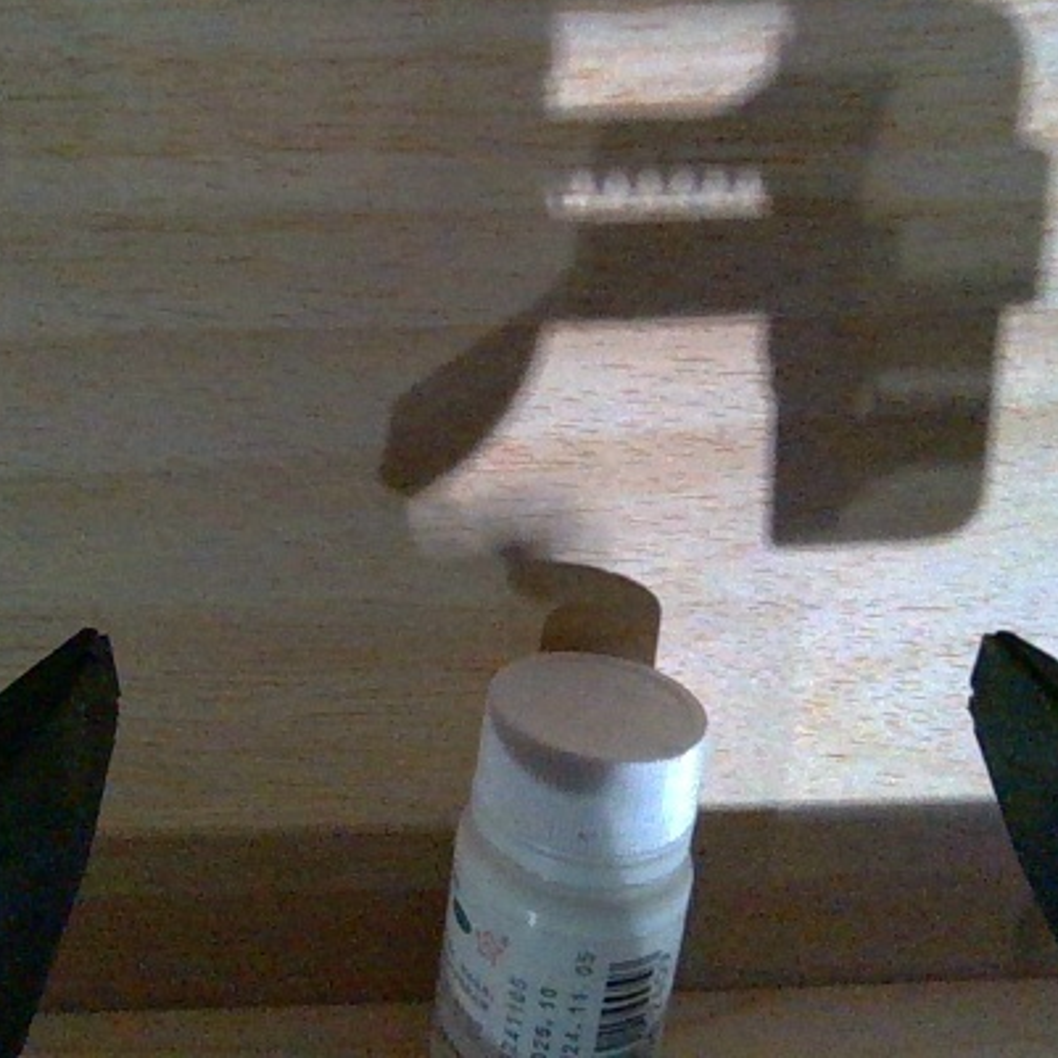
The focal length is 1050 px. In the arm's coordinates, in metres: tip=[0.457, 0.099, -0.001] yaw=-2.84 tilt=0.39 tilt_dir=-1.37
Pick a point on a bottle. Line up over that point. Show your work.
Bottle: pixel (579, 850)
Where the gripper would land: (501, 578)
Offset right in the image ~ 0.008 m
Offset up in the image ~ -0.025 m
Image right, in the arm's axes = (cos(yaw), sin(yaw)) = (cos(-2.84), sin(-2.84)) = (-0.955, -0.297)
Image up, in the arm's axes = (-sin(yaw), cos(yaw)) = (0.297, -0.955)
Move = offset right * image right + offset up * image up = 0.008 * (-0.955, -0.297) + (-0.025) * (0.297, -0.955) = (-0.015, 0.021) m
New position = tip + move = (0.457, 0.099) + (-0.015, 0.021) = (0.442, 0.120) m
Length of the move = sqrt((-0.015)**2 + 0.021**2) = 0.026 m
Already lined up (within 0.02 m)? 0.026 >= 0.02, so no
